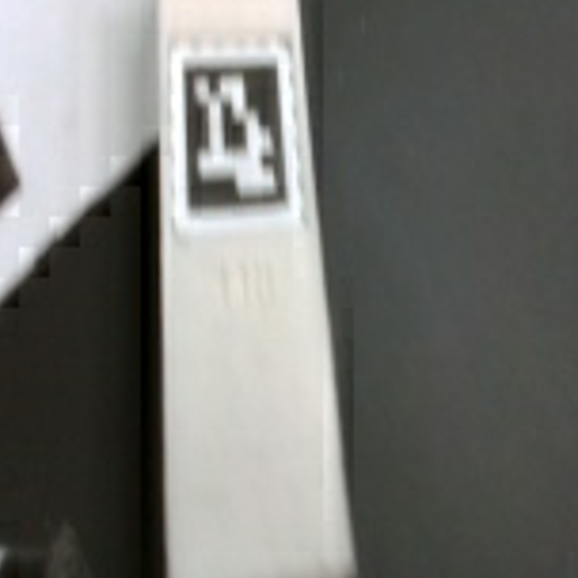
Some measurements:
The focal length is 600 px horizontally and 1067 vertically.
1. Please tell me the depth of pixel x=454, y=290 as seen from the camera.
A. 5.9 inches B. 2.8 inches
A.
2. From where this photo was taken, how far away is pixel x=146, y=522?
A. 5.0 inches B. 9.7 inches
A.
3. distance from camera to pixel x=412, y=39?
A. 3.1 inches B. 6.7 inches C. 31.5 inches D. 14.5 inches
B.
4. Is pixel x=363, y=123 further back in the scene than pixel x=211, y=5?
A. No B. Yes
B.
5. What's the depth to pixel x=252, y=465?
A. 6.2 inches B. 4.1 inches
B.
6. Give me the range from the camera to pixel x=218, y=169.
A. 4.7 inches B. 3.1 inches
A.
